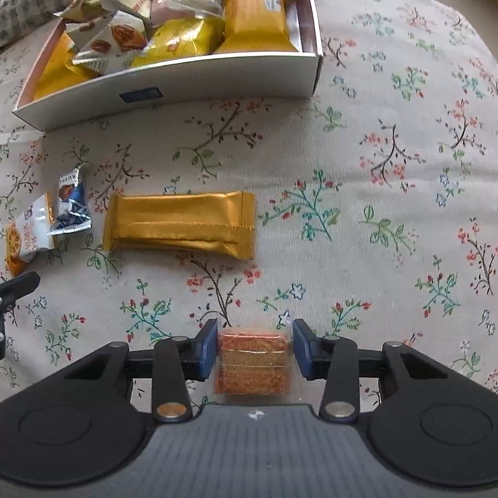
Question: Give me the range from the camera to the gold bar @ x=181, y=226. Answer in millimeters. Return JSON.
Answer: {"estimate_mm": 169}

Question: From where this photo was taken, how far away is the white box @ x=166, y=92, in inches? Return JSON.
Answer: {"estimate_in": 6.8}

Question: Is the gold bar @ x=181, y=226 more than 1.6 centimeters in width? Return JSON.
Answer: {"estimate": true}

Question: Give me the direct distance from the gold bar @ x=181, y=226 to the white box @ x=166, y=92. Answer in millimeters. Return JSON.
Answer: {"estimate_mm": 103}

